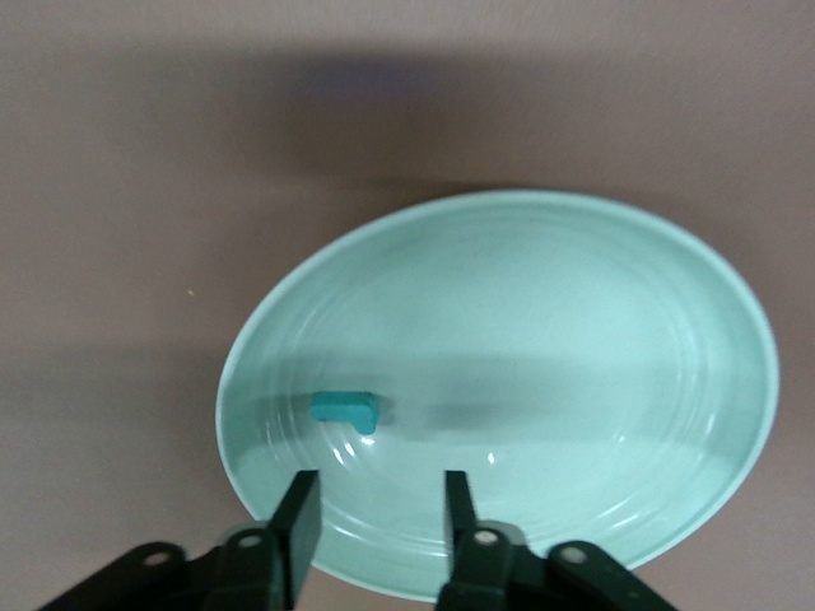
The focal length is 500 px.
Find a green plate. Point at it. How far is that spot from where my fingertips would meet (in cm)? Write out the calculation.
Where the fingertips would meet: at (380, 497), depth ≈ 16.4 cm
Green plate: at (553, 344), depth ≈ 18.2 cm
Ahead = object depth - fingertip depth = 18.2 - 16.4 = 1.8 cm
Right of the fingertips ≈ 6.3 cm
Down from the fingertips ≈ -5.0 cm
Total distance = √(ahead² + right² + down²) = √(1.8² + 6.3² + (-5.0)²) = 8.2 cm
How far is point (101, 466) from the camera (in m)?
0.219
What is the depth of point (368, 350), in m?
0.183
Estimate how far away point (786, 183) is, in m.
0.157
